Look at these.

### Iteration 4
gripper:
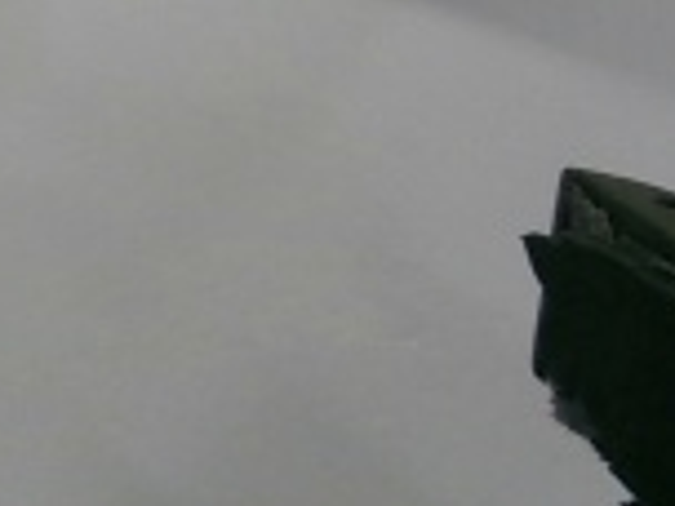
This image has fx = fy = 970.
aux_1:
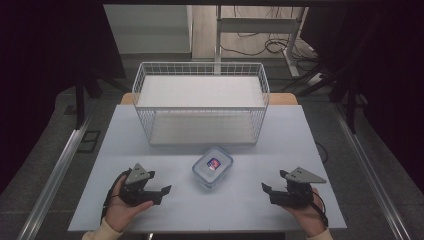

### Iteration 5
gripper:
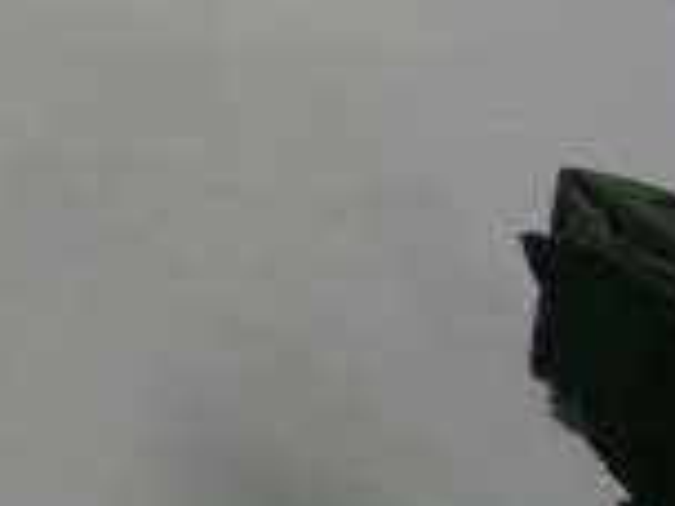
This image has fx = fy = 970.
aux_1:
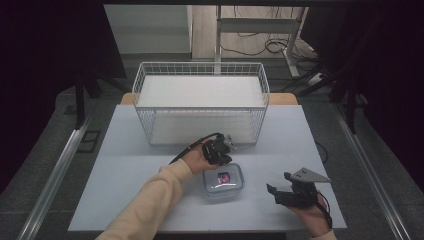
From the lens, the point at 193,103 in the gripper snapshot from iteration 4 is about 203mm away.

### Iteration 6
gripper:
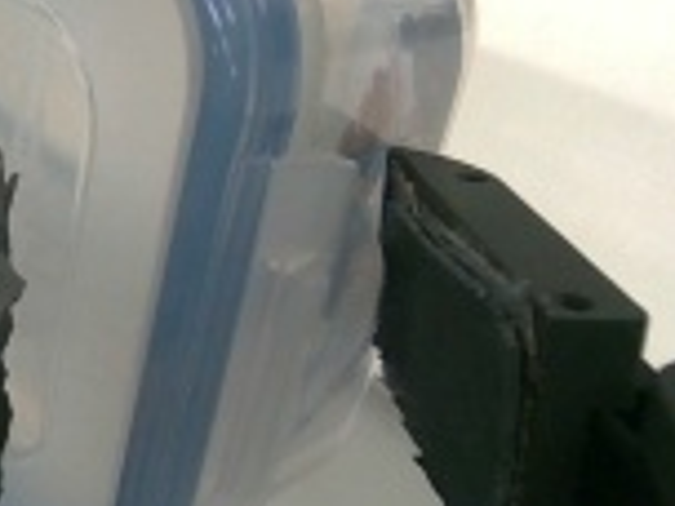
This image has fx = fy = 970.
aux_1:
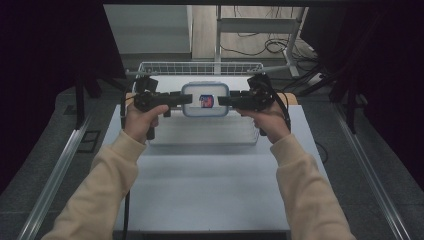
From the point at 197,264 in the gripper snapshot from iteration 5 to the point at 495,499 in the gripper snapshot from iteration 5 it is 57mm.
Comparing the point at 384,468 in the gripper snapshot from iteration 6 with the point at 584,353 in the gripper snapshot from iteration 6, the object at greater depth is the point at 384,468 in the gripper snapshot from iteration 6.
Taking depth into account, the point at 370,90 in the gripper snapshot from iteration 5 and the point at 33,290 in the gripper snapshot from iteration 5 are 74mm apart.
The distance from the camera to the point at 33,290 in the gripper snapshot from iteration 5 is 157mm.
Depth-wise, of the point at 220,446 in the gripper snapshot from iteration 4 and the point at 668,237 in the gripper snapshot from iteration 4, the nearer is the point at 668,237 in the gripper snapshot from iteration 4.
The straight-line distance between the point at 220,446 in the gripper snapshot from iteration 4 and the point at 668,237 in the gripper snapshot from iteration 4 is 94mm.
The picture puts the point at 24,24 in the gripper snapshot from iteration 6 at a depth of 102mm.
